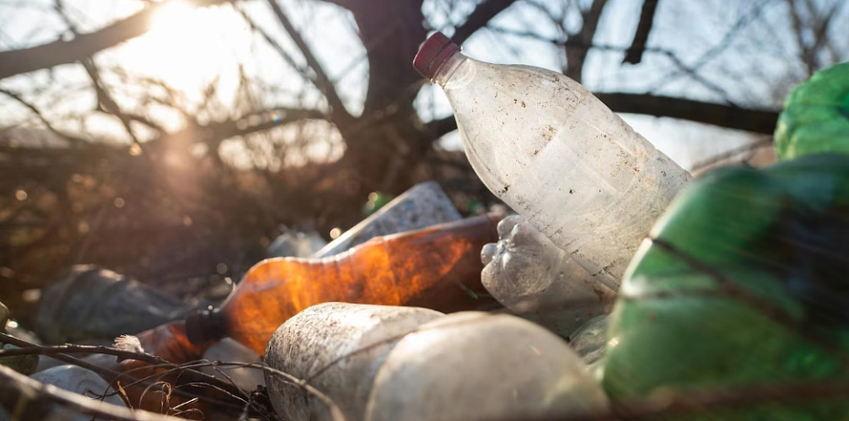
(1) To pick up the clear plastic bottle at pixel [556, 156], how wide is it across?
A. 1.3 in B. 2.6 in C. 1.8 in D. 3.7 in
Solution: D. 3.7 in
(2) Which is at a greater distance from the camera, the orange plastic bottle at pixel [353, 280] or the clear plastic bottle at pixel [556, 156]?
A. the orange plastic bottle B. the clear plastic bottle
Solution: A. the orange plastic bottle
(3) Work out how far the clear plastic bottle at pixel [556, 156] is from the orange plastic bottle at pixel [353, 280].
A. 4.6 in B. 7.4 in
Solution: B. 7.4 in
